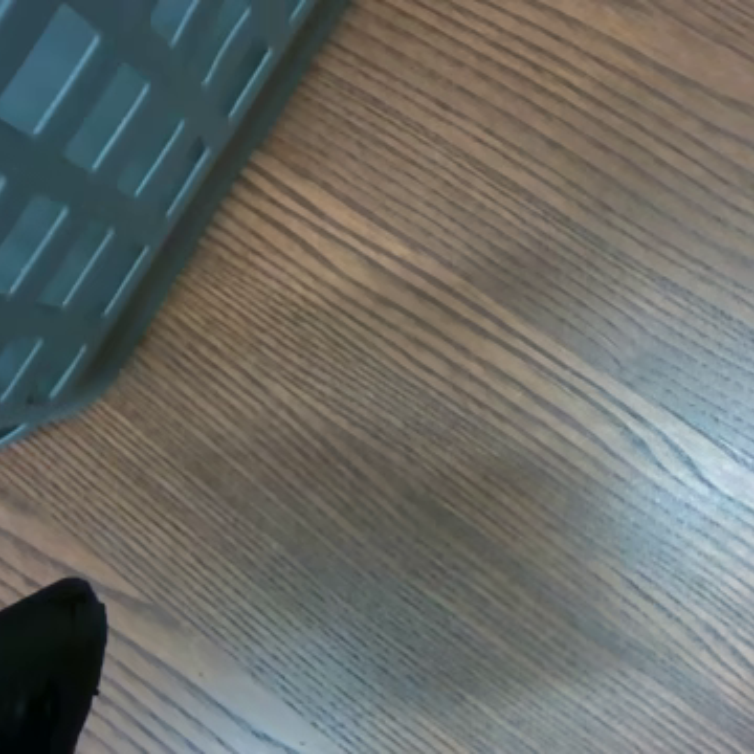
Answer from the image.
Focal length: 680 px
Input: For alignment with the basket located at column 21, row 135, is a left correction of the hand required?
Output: Yes.
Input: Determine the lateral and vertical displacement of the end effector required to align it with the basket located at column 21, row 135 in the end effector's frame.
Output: Left 89 mm, up 56 mm.
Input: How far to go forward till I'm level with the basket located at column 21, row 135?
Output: ~77 mm.
